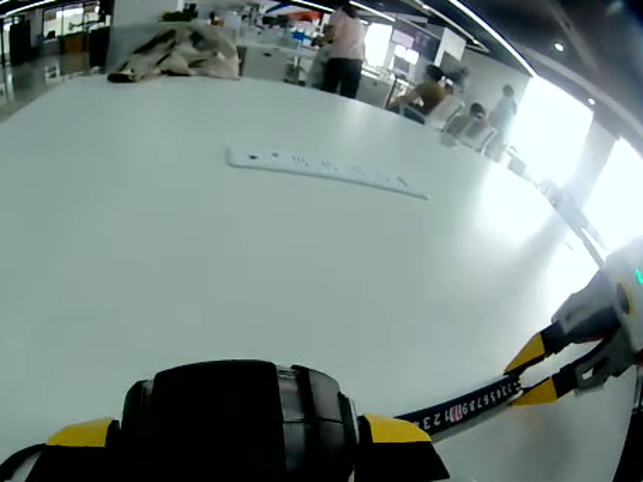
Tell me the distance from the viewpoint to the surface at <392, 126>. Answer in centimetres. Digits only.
78.6
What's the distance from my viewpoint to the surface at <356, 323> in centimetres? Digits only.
20.9
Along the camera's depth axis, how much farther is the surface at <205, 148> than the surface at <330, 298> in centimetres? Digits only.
11.9
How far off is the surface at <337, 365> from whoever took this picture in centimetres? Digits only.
17.8
